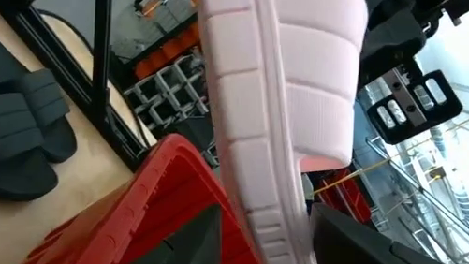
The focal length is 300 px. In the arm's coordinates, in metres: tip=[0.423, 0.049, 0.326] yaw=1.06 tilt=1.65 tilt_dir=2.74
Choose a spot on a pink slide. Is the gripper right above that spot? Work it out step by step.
Pink slide: at (284, 37)
Where the gripper would land: (265, 213)
Offset right in the picture ~ -0.047 m (measured parallel to the ground, though from here the point appears right of the landing spot)
Offset up in the picture ~ 0.004 m
Picture right, in the arm's axes = (cos(yaw), sin(yaw)) = (cos(1.06), sin(1.06)) = (0.489, 0.872)
Picture up, in the arm's axes = (-sin(yaw), cos(yaw)) = (-0.872, 0.489)
Move = offset right * picture right + offset up * picture up = -0.047 * (0.489, 0.872) + 0.004 * (-0.872, 0.489) = (-0.026, -0.039) m
Target = tip + move = (0.423, 0.049) + (-0.026, -0.039) = (0.397, 0.010) m
Length of the move = sqrt((-0.026)**2 + (-0.039)**2) = 0.047 m
Lined up (within 0.02 m)? 0.047 >= 0.02, so no
